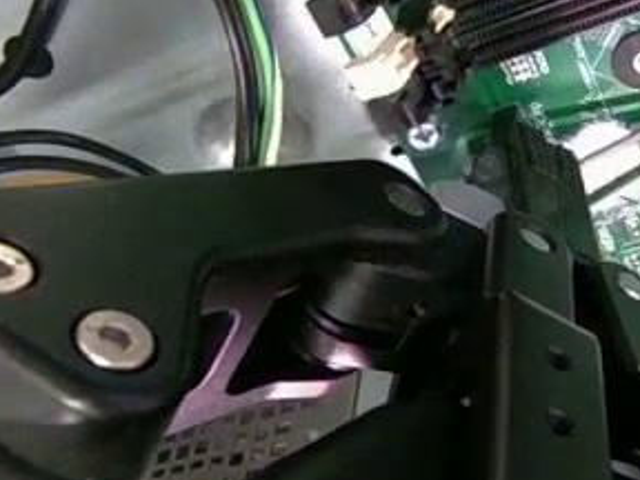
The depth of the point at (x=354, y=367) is 11.4 centimeters.
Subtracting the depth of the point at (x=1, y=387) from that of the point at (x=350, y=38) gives 8.1 centimeters.
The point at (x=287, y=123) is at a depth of 18.3 centimeters.
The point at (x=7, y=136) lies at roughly 12.7 centimeters from the camera.
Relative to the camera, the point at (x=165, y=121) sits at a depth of 19.0 centimeters.
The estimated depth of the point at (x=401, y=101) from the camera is 14.3 centimeters.
